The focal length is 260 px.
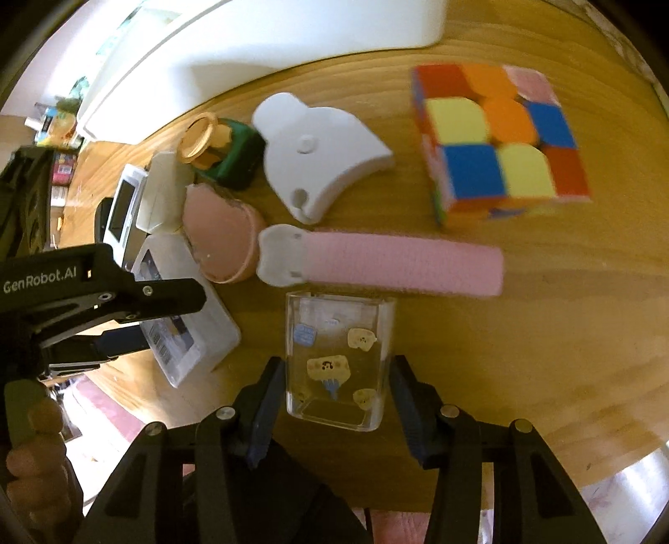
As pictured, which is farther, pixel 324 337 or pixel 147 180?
pixel 147 180

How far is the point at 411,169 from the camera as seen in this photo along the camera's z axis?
11.6cm

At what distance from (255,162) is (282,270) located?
0.242ft

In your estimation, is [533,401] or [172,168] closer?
[533,401]

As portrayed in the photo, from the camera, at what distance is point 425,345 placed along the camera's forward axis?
125 mm

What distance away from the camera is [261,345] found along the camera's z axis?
0.151 m

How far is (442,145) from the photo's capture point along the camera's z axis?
0.061 m

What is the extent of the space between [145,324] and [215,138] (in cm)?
12.2

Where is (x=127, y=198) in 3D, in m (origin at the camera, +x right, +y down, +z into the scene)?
(-0.173, -0.079, 0.147)

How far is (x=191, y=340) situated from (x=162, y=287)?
0.119 feet

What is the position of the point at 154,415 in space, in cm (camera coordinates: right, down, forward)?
(-19.9, 12.9, 20.4)

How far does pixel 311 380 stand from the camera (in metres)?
0.107

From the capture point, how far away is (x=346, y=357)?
0.332 feet

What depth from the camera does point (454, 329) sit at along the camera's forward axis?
0.120 meters

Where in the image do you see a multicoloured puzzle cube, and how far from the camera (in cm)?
[498, 138], 5.6 cm

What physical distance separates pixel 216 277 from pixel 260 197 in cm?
5.3

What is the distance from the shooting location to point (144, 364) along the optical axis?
19.4cm
